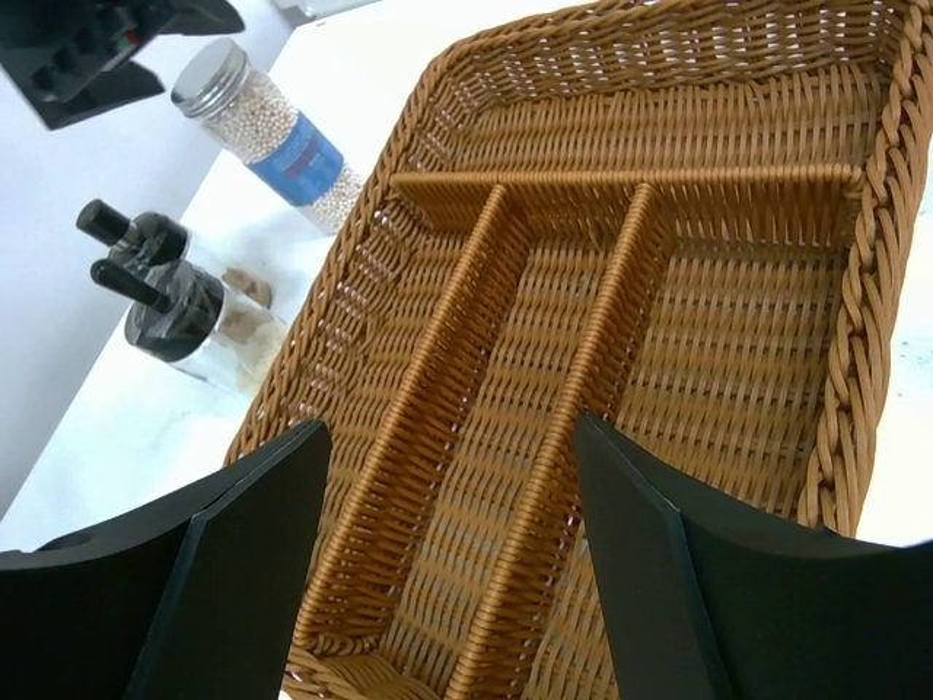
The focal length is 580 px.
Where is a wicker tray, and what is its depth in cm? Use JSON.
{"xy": [636, 212], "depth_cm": 26.2}
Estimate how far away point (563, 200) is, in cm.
30.6
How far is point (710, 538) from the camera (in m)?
0.070
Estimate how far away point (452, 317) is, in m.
0.301
